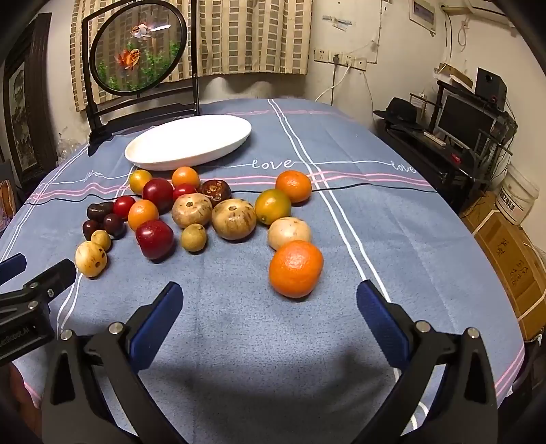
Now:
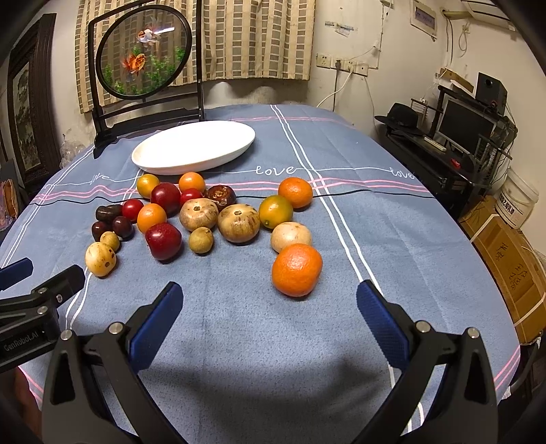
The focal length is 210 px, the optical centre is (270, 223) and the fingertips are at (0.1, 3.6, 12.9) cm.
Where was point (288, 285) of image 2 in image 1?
[287, 285]
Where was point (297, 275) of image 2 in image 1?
[296, 275]
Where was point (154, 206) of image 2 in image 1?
[145, 203]
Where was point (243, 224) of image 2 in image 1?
[238, 220]
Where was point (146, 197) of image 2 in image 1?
[138, 194]
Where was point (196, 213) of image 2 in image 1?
[188, 209]
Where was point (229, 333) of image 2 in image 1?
[224, 337]
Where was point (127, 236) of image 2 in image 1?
[118, 235]
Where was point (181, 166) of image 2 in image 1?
[174, 161]
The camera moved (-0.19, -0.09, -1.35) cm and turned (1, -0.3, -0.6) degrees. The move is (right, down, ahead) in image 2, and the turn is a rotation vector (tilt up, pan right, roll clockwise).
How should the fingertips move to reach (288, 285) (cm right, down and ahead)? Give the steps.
Match in image 1: (287, 285)
Lens distortion: small
With the camera's turn undone = (287, 285) rotated by (-1, 0.3, 0.6) degrees = (288, 289)
Disparity in y = 289 - 285 = 4 px, too small to triangulate
Depth ≈ 15.9 cm
Right of the camera ≈ 1.4 cm
Down from the camera ≈ 4.9 cm
From the fingertips = (right, down, depth) - fingertips = (1.4, 4.9, 15.9) - (0.1, 3.6, 12.9) = (1.3, 1.3, 3.0) cm
Would closing now pinch that exact spot? no
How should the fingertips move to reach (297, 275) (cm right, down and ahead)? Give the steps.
Match in image 1: (296, 275)
Lens distortion: small
With the camera's turn undone = (296, 275) rotated by (-1, 0.3, 0.6) degrees = (297, 279)
Disparity in y = 279 - 275 = 4 px, too small to triangulate
Depth ≈ 15.7 cm
Right of the camera = (x - centre x) · depth / focal length = (297 - 270) · 15.7 / 210 = 2.0 cm
Down from the camera = (y - centre y) · depth / focal length = (275 - 223) · 15.7 / 210 = 3.9 cm
From the fingertips = (right, down, depth) - fingertips = (2.0, 3.9, 15.7) - (0.1, 3.6, 12.9) = (1.9, 0.3, 2.8) cm
Would closing now pinch that exact spot? no
